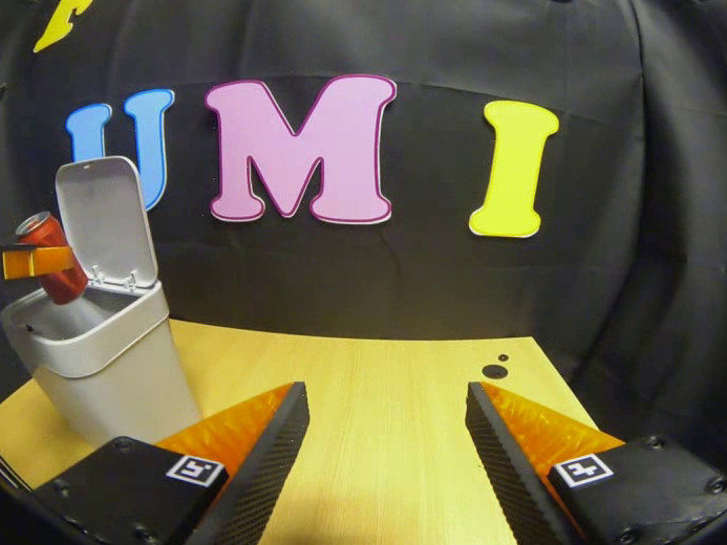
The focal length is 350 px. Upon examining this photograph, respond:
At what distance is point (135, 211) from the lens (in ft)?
1.12

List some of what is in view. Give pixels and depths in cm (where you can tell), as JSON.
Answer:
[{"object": "can", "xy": [69, 284]}, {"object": "bin", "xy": [105, 364], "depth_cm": 26.3}, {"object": "table", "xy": [383, 388], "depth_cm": 60.3}]

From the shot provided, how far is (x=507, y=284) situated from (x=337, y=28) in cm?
70.1

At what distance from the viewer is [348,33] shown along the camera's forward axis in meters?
0.46

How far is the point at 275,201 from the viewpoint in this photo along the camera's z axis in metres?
0.61

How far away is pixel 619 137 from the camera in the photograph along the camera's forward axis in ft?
1.75

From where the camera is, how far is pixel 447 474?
1.285 ft

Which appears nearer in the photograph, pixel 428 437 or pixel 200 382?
pixel 428 437

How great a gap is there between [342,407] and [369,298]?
0.27 metres

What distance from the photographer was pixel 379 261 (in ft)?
2.20

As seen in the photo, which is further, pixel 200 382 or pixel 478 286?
pixel 478 286

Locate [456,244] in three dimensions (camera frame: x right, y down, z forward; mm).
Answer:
(188, -62, 653)

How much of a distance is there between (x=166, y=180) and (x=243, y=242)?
9.05 inches

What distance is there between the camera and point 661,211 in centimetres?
54.1

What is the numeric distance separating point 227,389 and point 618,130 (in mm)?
1042

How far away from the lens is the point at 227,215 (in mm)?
622

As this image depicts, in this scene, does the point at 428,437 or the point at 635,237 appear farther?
the point at 635,237

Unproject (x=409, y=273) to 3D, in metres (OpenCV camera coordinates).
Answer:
(0.095, 0.002, 0.684)
